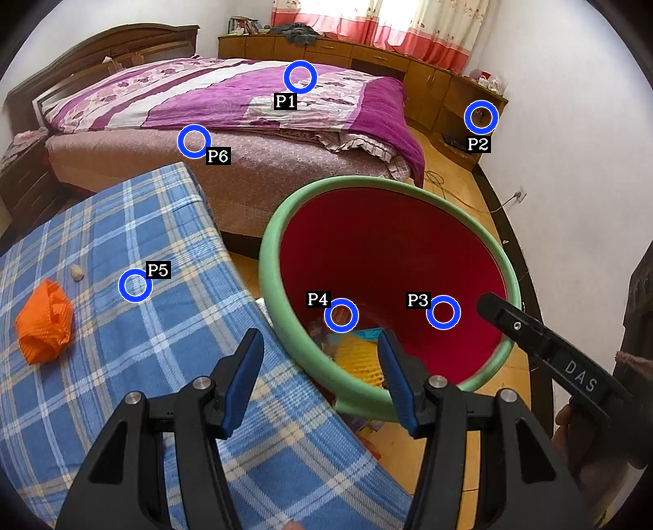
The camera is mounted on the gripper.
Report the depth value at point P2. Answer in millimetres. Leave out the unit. 1645
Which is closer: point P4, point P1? point P4
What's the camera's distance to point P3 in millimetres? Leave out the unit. 306
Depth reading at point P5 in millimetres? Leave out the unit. 176
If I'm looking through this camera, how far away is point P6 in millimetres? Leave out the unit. 566
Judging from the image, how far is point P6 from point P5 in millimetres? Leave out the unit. 573
